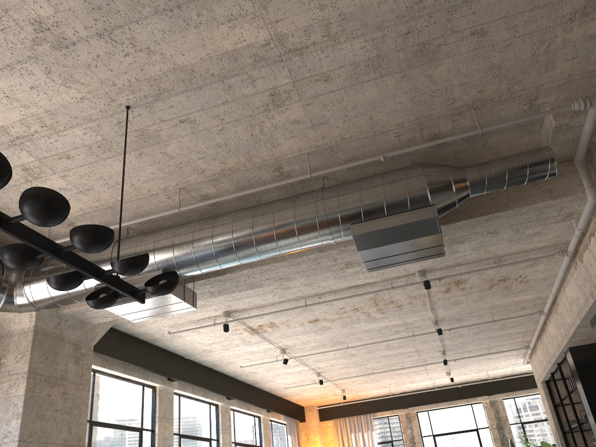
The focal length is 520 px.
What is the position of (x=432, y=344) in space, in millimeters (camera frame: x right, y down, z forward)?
(2492, 2243, 9587)

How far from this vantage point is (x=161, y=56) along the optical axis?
10.1 feet

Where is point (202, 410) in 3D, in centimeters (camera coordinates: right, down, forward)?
(-172, 338, 931)

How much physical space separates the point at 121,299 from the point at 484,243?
384 cm

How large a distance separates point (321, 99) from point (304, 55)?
0.43 meters

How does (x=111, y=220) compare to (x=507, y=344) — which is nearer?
(x=111, y=220)

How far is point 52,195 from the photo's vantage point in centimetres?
208

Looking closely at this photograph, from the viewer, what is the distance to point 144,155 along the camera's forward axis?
3914mm

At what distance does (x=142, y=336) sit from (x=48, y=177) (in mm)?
3883

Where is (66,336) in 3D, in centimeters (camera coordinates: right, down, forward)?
(-244, 119, 545)

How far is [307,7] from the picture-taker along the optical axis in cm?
289

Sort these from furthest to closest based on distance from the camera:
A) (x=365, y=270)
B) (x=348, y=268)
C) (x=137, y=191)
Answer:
1. (x=365, y=270)
2. (x=348, y=268)
3. (x=137, y=191)

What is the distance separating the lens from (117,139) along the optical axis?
3.72 m

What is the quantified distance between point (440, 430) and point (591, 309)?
342 inches

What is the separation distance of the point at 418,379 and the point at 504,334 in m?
3.60

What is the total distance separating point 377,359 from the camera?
10215mm

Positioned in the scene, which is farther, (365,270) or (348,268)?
(365,270)

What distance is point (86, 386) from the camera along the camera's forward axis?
557 centimetres

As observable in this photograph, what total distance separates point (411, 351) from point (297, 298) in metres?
4.27

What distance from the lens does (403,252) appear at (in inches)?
165

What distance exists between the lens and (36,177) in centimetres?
401

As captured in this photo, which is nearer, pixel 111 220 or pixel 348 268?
pixel 111 220

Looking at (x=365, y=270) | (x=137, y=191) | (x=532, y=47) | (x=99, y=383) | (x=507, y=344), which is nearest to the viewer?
(x=532, y=47)
